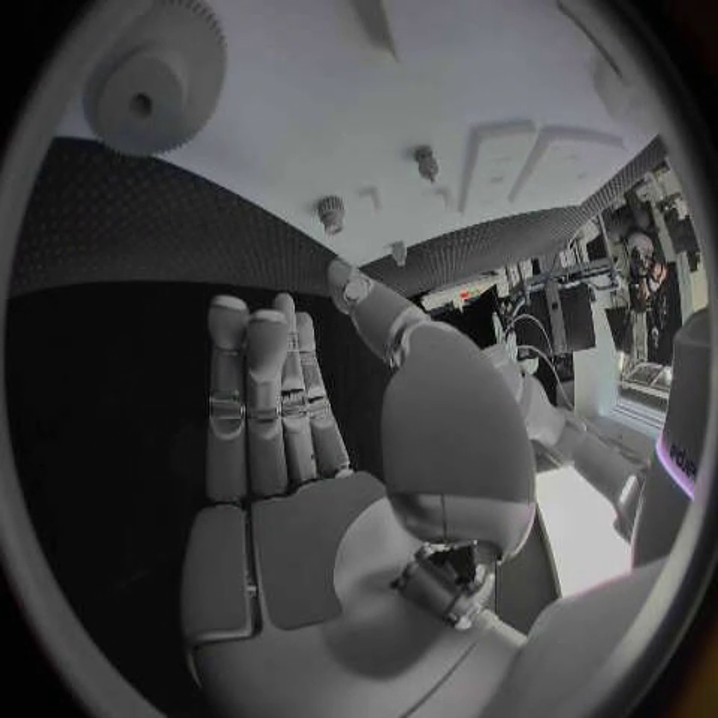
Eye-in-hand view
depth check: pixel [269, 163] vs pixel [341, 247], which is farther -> pixel [341, 247]
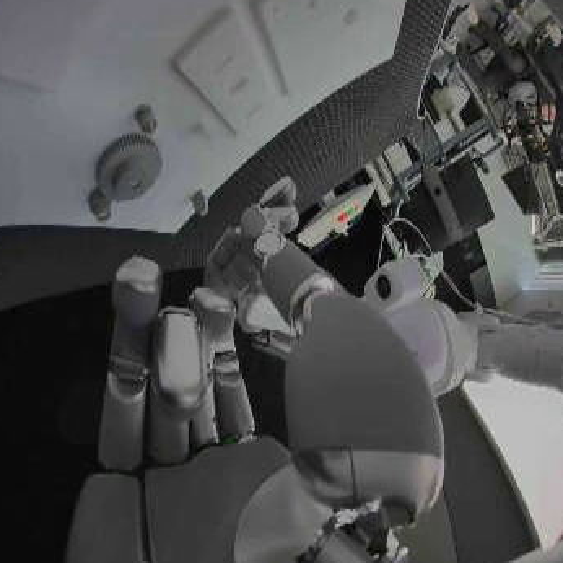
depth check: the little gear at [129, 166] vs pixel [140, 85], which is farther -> little gear at [129, 166]
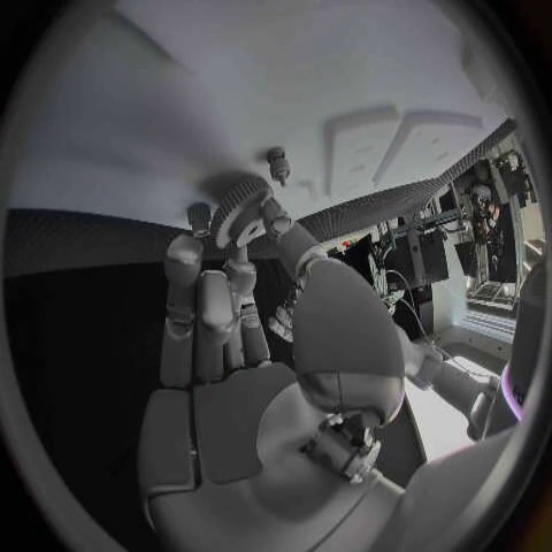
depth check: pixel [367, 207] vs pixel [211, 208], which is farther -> pixel [367, 207]
